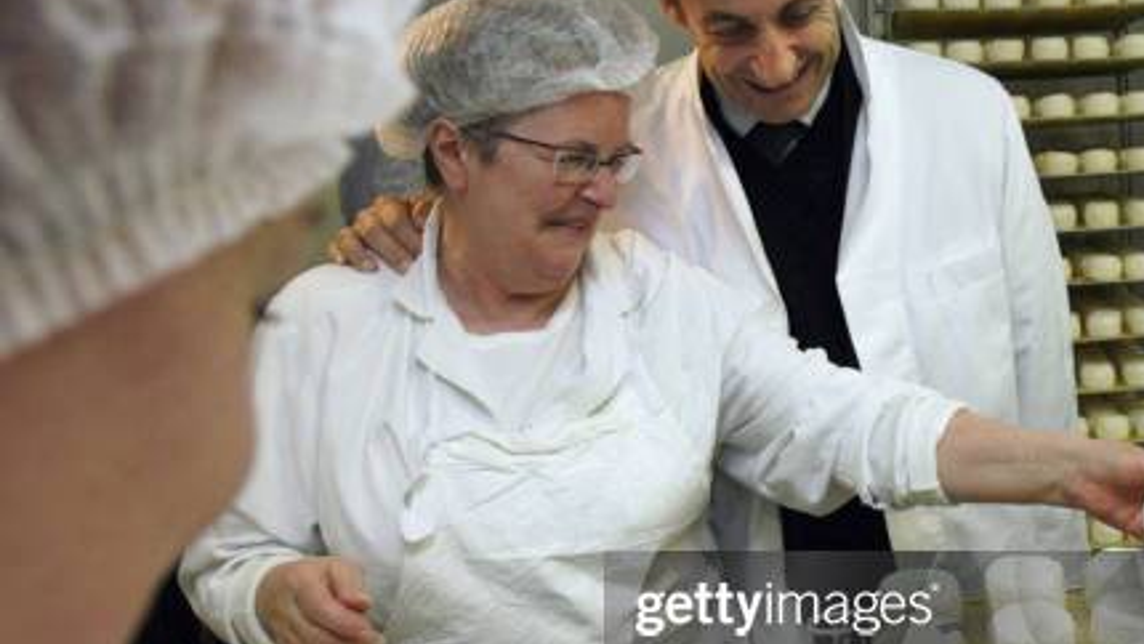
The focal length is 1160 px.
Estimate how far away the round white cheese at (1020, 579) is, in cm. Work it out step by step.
Edges: (984, 583), (1066, 578)
True size ≈ 8.7 cm
Size in pixels = √((1066 - 984)² + (583 - 578)²) = 82 px
Distance = focal length × true size / size in pixels = 1160 × 8.7 / 82 = 123.1 cm
